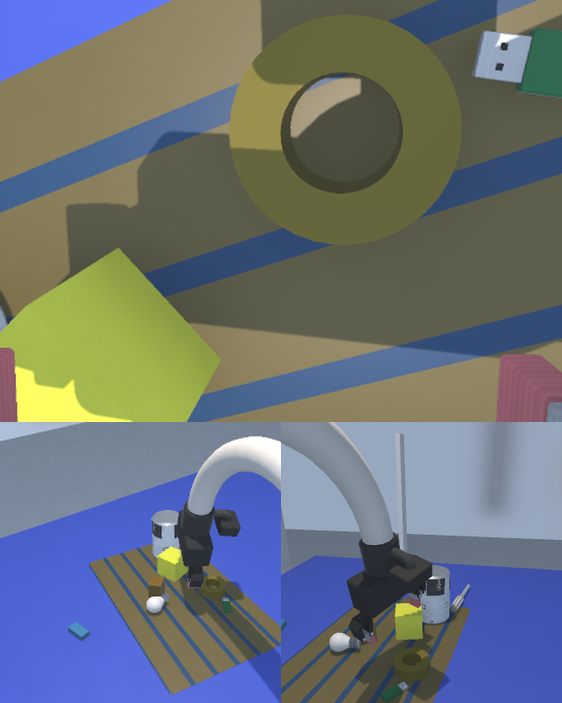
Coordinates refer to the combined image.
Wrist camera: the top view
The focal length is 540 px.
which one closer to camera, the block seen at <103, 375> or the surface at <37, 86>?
Going with the block seen at <103, 375>.
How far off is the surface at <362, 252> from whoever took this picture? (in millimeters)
I'd say 170 millimeters.
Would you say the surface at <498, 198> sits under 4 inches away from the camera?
no
